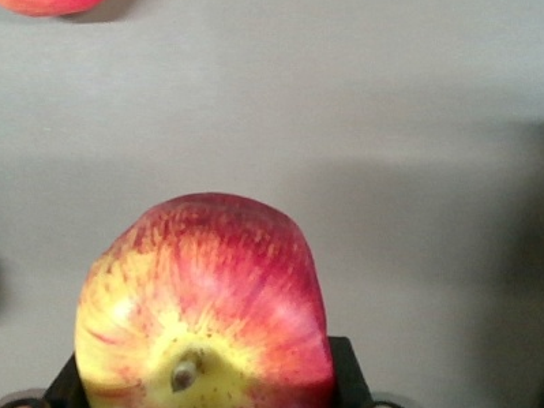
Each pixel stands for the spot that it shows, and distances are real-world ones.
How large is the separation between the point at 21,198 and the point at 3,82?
7.2 cm

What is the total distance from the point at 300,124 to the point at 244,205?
17.2cm

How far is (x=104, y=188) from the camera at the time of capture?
0.320 m

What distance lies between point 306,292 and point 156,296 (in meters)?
0.036

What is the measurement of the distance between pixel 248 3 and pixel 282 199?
0.115 m

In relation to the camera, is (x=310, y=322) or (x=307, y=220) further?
(x=307, y=220)

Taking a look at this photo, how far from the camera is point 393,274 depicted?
323mm

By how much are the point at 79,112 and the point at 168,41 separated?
2.71 inches

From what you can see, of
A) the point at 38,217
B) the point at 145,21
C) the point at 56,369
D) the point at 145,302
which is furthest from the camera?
the point at 56,369

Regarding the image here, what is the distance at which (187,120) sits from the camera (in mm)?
308

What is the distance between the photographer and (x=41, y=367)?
35.0 cm

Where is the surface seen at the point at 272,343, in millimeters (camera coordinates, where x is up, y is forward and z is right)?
(-32, 123, 0)

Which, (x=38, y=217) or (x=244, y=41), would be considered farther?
(x=38, y=217)

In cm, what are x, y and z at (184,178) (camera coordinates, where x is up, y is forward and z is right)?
(1.6, 31.6, -5.3)

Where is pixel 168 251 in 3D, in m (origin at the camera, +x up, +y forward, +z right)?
(-0.011, 0.122, -0.024)

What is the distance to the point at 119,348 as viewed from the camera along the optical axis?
0.122m

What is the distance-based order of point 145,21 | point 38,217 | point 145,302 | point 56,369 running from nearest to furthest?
point 145,302 → point 145,21 → point 38,217 → point 56,369

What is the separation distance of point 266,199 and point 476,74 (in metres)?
0.138

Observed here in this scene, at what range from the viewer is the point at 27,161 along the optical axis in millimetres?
319

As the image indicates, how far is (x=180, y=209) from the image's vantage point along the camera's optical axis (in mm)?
136

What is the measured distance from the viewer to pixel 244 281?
0.397 ft

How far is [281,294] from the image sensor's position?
0.124 m

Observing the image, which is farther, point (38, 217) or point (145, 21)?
point (38, 217)
